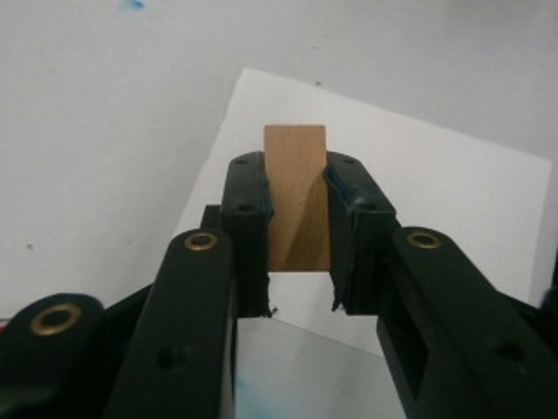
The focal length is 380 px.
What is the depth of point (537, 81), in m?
0.18
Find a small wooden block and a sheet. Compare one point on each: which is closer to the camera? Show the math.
Small wooden block: pixel (299, 166), depth ~ 10.2 cm
Sheet: pixel (445, 194), depth ~ 16.5 cm
Depths: 10.2 < 16.5
Answer: small wooden block
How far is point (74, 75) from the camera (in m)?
0.19
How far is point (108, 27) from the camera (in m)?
0.19
